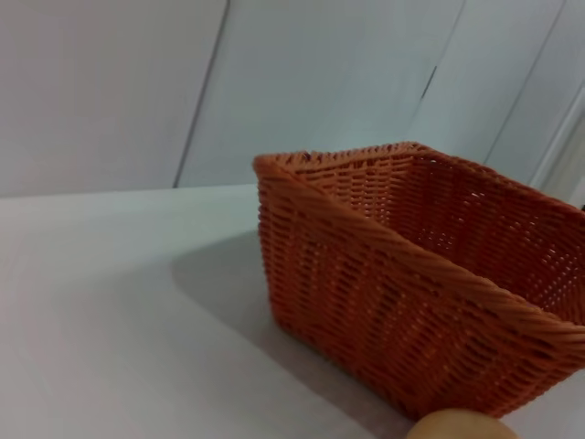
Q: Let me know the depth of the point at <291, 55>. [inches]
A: 20.4 in.
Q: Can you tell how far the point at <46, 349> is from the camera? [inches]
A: 11.1 in.
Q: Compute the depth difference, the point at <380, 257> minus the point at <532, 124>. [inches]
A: -33.4 in.
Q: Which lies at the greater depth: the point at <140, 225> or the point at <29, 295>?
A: The point at <140, 225>.
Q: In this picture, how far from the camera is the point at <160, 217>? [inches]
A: 18.0 in.
